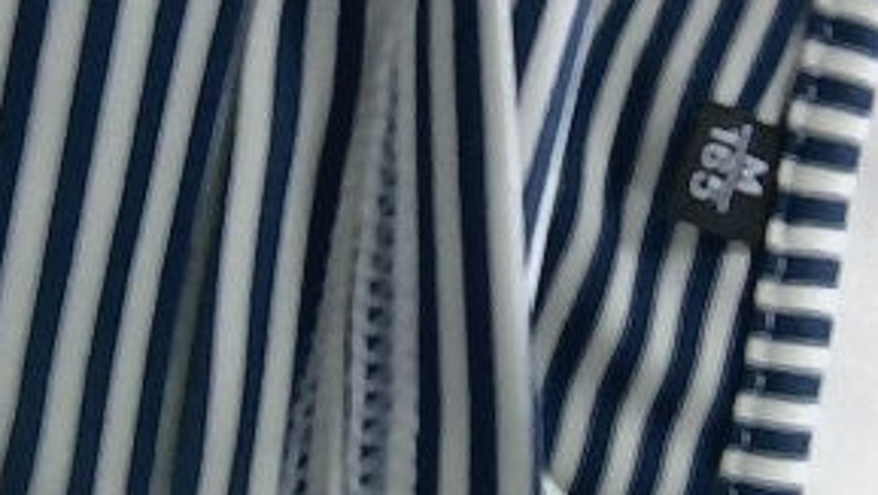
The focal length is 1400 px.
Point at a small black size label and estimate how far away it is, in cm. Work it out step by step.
Position in the image: (727, 177)
Edge pixels: (711, 233), (745, 113)
Size in pixels = sqrt((745 - 711)^2 + (233 - 113)^2) = 125 px
True size ≈ 1.4 cm
Depth = focal length * true size / size in pixels = 1400 * 1.4 / 125 = 15.7 cm
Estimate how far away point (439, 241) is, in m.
0.137
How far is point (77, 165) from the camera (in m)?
0.136
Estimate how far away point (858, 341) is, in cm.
16.5
